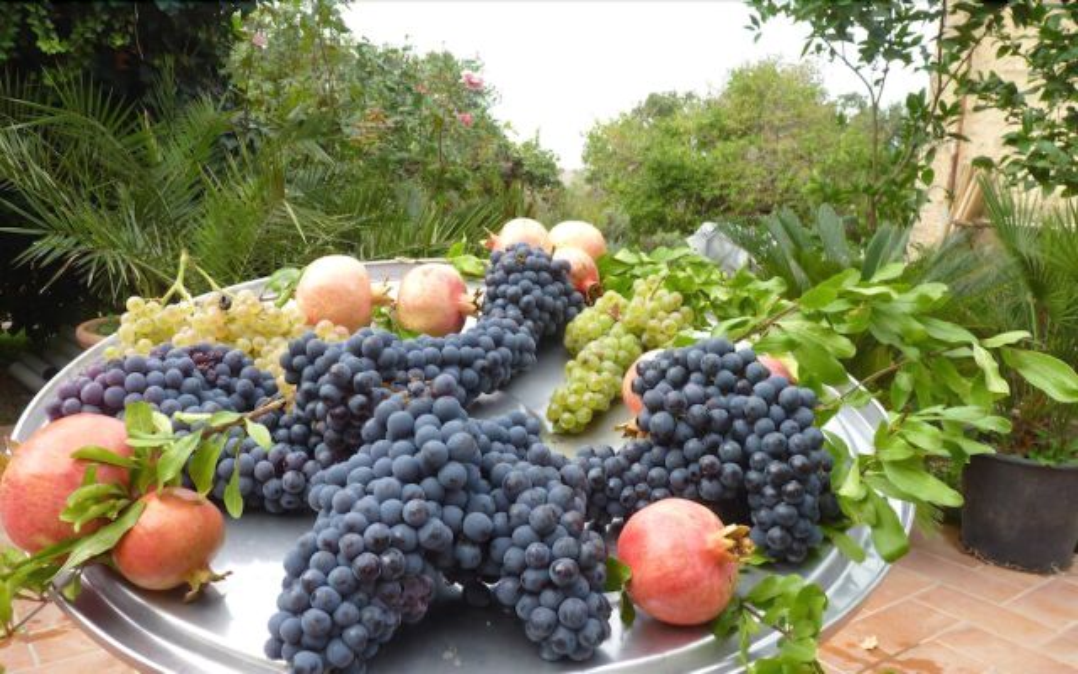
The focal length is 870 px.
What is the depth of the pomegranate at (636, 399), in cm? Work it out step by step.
Endpoints: (657, 348), (631, 416)
Physical span ≈ 9.3 cm
Apparent span = √((657 - 631)² + (416 - 348)²) = 73 px
Depth = focal length × physical span / apparent span = 870 × 9.3 / 73 = 110.8 cm
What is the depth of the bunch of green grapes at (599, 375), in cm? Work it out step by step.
Endpoints: (619, 328), (565, 434)
Physical span ≈ 15.5 cm
Apparent span = √((619 - 565)² + (434 - 328)²) = 119 px
Depth = focal length × physical span / apparent span = 870 × 15.5 / 119 = 113.3 cm
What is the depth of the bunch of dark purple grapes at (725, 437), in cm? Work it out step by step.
Endpoints: (577, 456), (831, 458)
Physical span ≈ 25.4 cm
Apparent span = √((831 - 577)² + (458 - 456)²) = 254 px
Depth = focal length × physical span / apparent span = 870 × 25.4 / 254 = 87.0 cm
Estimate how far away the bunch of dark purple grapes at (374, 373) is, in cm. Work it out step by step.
Endpoints: (211, 492), (570, 274)
Physical span ≈ 44.7 cm
Apparent span = √((570 - 211)² + (492 - 274)²) = 420 px
Depth = focal length × physical span / apparent span = 870 × 44.7 / 420 = 92.6 cm
